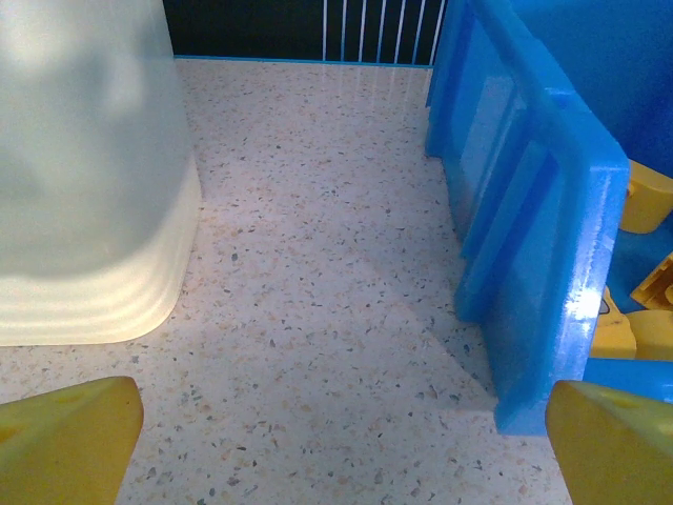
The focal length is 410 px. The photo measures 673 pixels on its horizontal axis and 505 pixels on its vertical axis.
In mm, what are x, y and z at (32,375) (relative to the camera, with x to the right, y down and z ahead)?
(-129, 52, 172)

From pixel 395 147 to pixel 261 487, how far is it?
0.231 meters

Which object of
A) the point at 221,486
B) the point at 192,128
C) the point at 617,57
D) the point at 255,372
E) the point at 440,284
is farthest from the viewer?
the point at 192,128

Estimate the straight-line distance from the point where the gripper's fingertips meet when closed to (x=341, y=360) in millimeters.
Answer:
91

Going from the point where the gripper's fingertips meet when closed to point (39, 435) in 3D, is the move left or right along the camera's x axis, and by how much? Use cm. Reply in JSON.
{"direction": "left", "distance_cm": 4.9}

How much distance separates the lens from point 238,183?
10.35 inches

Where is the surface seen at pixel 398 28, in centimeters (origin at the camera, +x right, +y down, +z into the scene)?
(6.1, -22.0, 40.1)

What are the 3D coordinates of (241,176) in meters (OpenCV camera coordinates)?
(-0.062, -0.050, 0.268)

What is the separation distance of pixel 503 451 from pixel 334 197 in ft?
0.536

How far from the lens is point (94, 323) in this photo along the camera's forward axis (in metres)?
0.170

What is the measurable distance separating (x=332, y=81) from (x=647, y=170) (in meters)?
0.248

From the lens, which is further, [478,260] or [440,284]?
[440,284]

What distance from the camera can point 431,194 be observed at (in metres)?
0.264

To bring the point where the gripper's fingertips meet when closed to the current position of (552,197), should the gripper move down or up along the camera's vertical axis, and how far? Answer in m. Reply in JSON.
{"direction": "up", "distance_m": 0.050}

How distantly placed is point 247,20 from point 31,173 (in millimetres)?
344

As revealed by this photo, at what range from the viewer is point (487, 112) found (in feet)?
0.596

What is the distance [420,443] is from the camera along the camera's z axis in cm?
16.0

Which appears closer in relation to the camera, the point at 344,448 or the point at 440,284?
the point at 344,448

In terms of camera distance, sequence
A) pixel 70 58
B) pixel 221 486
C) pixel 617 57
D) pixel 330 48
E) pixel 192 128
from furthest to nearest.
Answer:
1. pixel 330 48
2. pixel 192 128
3. pixel 617 57
4. pixel 221 486
5. pixel 70 58

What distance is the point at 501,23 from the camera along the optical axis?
0.164 metres

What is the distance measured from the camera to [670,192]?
219mm

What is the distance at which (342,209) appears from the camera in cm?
25.0

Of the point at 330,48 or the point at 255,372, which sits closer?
the point at 255,372

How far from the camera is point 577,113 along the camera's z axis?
116 mm

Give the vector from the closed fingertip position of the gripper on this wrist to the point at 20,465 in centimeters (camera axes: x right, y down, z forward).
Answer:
(-4.9, -0.2, -3.2)

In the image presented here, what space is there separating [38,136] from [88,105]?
1.6 cm
